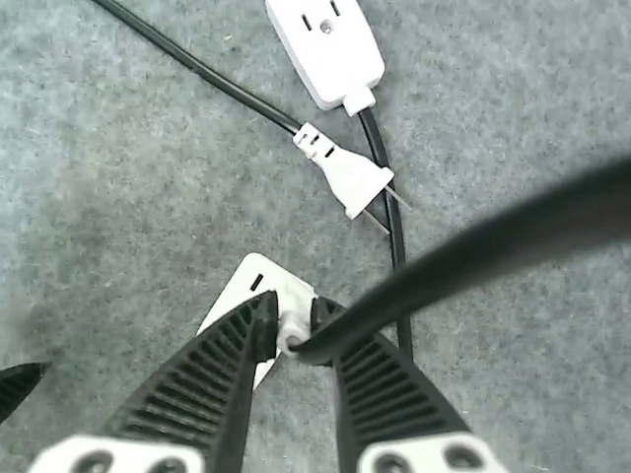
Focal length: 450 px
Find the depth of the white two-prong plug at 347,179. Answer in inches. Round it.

7 inches

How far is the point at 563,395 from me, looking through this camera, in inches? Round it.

7 inches

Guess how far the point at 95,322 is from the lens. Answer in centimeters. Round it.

19 centimeters

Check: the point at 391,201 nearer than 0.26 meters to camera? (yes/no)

Yes

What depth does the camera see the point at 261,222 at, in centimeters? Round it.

19 centimeters

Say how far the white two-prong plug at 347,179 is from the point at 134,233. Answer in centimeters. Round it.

9 centimeters

